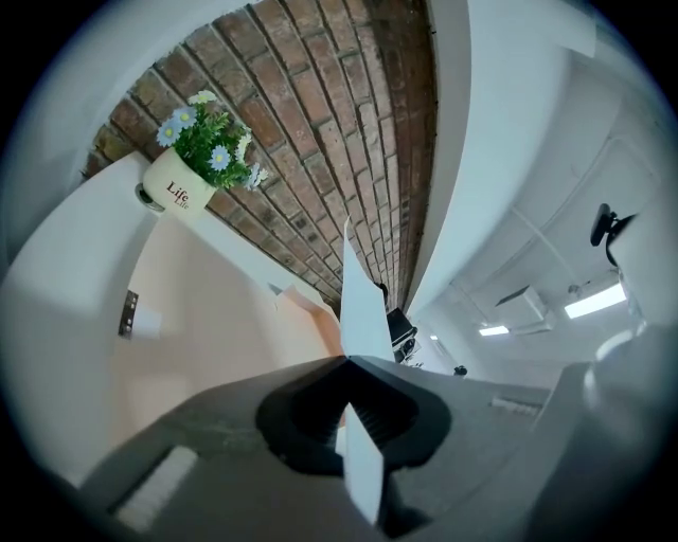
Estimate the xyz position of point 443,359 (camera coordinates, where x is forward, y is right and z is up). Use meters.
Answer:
(3.472, 2.624, -2.259)

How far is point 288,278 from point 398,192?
1.739 ft

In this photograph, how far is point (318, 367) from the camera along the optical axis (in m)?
0.086

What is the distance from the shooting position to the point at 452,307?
3.525 metres

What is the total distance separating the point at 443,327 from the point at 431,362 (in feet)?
3.210

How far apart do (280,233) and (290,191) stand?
133mm

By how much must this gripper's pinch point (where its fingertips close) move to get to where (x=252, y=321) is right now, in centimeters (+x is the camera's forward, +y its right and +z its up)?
(14.5, -16.5, -3.2)

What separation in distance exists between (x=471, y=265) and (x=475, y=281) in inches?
14.70

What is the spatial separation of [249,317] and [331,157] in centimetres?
40.8

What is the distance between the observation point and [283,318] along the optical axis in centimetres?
35.0

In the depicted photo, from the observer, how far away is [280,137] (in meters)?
0.264

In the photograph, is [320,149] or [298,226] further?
[298,226]

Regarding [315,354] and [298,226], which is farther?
[298,226]

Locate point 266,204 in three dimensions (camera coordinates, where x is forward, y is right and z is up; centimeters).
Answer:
(36.6, -19.2, 17.2)

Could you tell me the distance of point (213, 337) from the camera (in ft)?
0.540

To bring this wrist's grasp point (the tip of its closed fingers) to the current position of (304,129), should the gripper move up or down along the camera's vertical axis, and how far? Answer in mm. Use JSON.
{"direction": "up", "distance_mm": 364}

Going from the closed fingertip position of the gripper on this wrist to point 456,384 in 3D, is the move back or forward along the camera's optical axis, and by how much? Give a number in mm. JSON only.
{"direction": "back", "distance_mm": 58}

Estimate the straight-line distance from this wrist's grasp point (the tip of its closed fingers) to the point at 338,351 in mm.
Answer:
395

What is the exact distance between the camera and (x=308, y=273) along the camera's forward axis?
2.207 ft

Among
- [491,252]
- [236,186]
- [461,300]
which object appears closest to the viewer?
[236,186]

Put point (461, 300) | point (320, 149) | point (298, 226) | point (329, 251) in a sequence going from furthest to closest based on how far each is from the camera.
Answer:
point (461, 300) > point (329, 251) > point (298, 226) > point (320, 149)

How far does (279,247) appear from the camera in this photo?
0.489 meters

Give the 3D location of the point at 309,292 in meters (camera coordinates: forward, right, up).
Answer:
(0.674, -0.138, -0.086)

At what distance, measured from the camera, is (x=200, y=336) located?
148 millimetres

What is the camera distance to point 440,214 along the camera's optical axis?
24.87 inches

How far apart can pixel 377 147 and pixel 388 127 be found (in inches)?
2.59

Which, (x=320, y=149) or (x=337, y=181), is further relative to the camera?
(x=337, y=181)
